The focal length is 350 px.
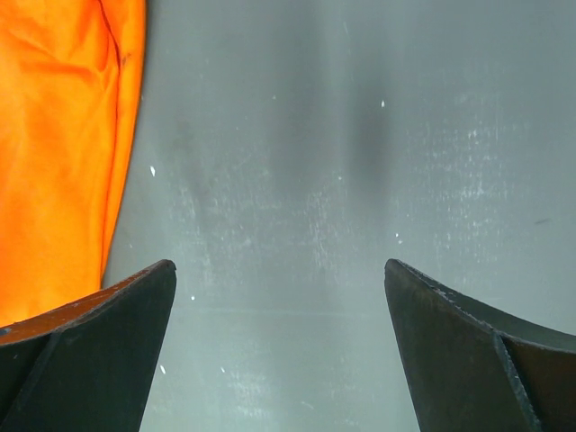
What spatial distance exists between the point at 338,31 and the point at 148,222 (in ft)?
0.636

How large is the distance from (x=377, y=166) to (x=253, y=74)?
98mm

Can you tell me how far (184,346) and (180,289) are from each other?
0.189ft

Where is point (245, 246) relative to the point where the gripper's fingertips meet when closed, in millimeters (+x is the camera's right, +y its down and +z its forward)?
(-28, 0, 114)

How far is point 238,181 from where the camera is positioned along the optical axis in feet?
0.813

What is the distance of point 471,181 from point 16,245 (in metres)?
0.361

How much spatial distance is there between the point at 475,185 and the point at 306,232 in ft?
0.364

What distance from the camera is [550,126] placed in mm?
194

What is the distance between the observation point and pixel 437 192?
0.718 ft

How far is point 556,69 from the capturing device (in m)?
0.185

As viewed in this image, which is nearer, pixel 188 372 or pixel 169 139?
pixel 169 139

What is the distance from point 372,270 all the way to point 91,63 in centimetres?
23.2

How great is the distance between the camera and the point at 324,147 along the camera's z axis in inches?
8.93

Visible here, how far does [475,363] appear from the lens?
8.0 cm

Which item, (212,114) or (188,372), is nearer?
(212,114)

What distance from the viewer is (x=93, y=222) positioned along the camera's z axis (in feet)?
0.881

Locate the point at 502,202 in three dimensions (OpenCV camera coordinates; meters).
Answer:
(0.130, -0.010, 0.212)

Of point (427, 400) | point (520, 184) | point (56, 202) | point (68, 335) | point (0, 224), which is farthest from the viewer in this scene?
point (0, 224)

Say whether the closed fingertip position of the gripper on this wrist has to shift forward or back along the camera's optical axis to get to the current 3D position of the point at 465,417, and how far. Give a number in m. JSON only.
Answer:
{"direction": "back", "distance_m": 0.065}

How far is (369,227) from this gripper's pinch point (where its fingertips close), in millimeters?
106

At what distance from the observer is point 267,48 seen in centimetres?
21.6

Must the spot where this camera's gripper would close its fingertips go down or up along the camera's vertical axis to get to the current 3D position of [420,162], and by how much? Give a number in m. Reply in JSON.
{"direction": "up", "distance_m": 0.055}

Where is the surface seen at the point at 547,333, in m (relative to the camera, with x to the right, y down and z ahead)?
(0.057, 0.025, 0.077)

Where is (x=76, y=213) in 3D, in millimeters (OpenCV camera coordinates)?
(-162, -4, 268)

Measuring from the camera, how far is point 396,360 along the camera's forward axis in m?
0.262

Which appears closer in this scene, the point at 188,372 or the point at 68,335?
the point at 68,335

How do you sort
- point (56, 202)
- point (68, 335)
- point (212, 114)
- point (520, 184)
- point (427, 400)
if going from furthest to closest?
point (56, 202)
point (212, 114)
point (520, 184)
point (427, 400)
point (68, 335)
